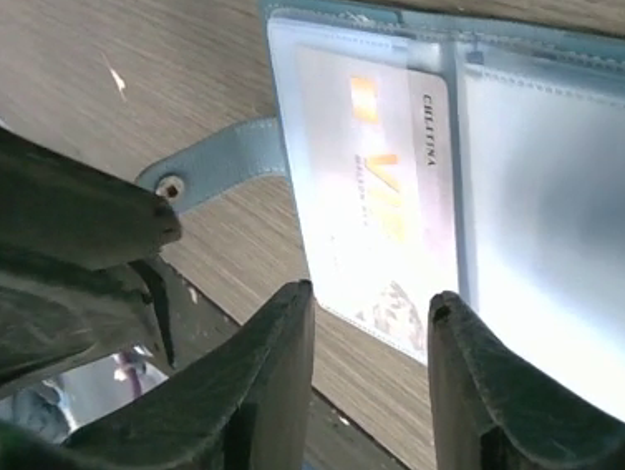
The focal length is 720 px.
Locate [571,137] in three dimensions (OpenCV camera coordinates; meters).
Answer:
(0.049, -0.018, 0.131)

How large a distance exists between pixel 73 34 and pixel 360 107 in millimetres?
213

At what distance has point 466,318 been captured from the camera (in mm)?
120

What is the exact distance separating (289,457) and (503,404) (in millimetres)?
40

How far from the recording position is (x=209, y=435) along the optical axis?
0.074 metres

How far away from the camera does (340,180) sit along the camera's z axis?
0.199m

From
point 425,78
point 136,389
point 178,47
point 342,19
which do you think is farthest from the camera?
point 136,389

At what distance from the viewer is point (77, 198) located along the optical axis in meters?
0.184

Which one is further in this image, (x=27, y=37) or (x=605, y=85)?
(x=27, y=37)

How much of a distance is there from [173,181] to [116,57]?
11.5cm

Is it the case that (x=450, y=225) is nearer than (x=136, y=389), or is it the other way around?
(x=450, y=225)

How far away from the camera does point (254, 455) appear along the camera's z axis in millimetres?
79

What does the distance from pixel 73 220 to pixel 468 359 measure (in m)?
0.122

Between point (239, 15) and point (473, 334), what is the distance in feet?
0.485

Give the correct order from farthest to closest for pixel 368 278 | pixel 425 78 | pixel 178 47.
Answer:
pixel 178 47
pixel 368 278
pixel 425 78

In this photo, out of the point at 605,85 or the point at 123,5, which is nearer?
the point at 605,85

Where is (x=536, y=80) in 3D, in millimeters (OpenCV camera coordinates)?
(43, -30, 133)

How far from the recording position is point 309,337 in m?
0.139

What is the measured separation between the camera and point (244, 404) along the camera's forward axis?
0.282 ft

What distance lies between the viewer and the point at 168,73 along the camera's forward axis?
282 millimetres

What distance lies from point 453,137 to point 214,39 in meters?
0.114

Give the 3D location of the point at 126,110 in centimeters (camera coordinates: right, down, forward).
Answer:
(-8.3, -5.6, 33.2)

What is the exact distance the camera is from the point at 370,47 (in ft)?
0.552
